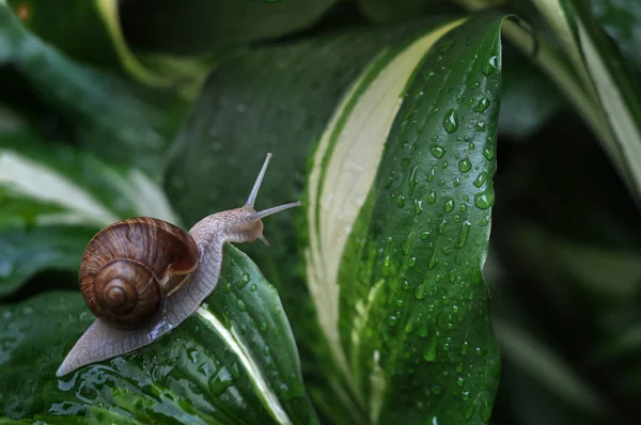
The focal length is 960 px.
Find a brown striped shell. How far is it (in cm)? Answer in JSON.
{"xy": [135, 269], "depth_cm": 28.8}
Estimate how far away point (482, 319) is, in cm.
27.5
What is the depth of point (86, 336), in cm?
28.8
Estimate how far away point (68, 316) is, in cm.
30.4
